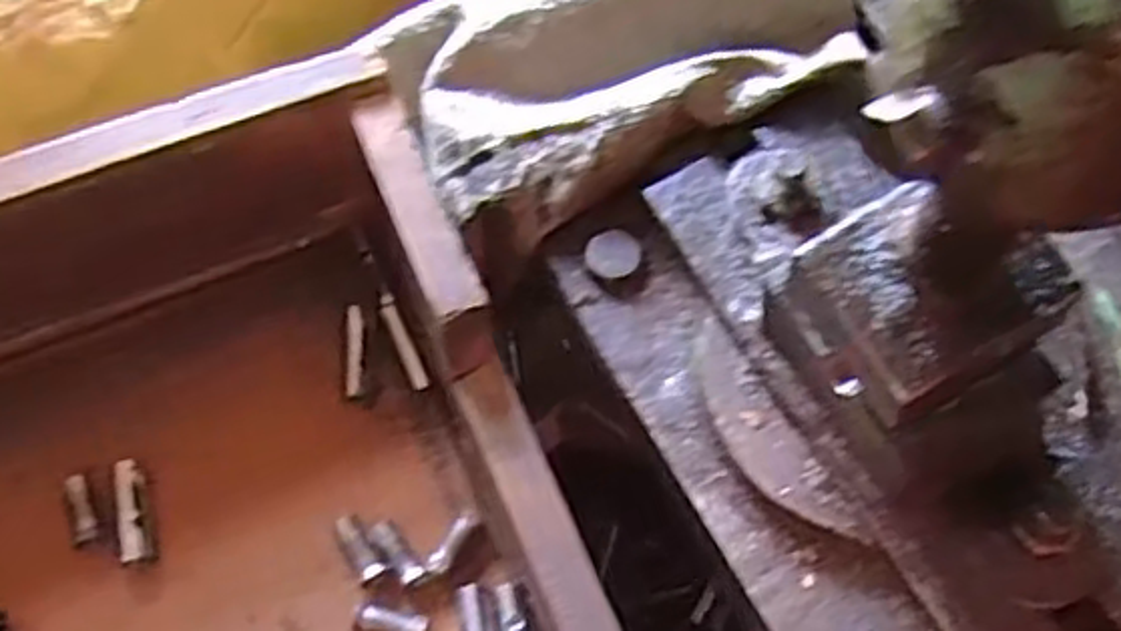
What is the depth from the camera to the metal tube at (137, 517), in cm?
40.3
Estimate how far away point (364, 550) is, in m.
0.397
